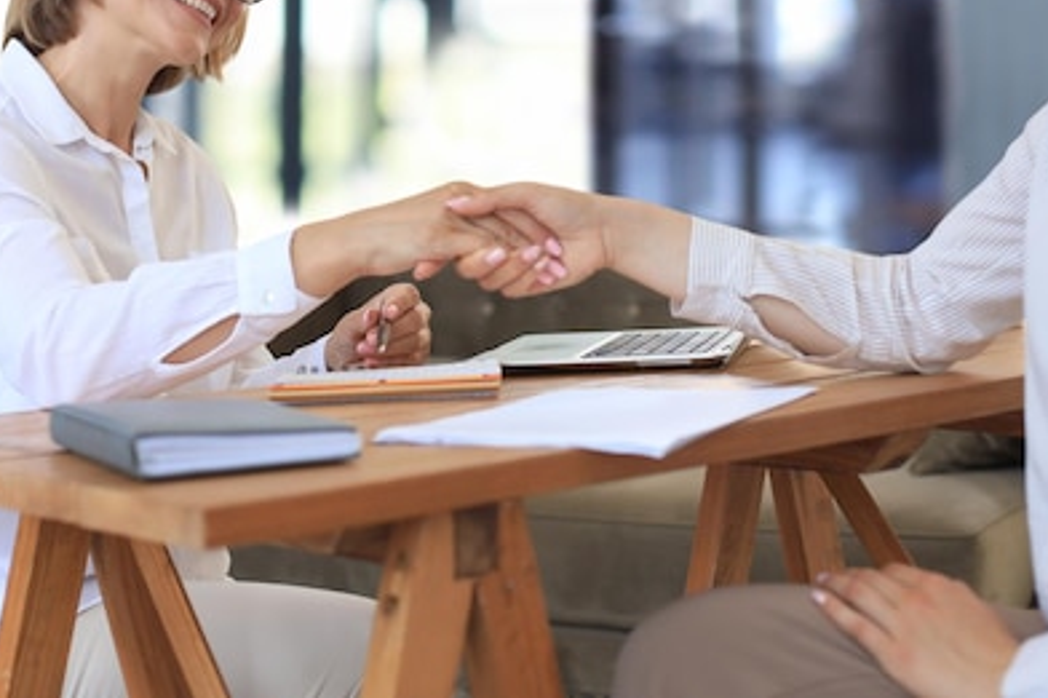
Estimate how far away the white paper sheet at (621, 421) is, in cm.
187.8
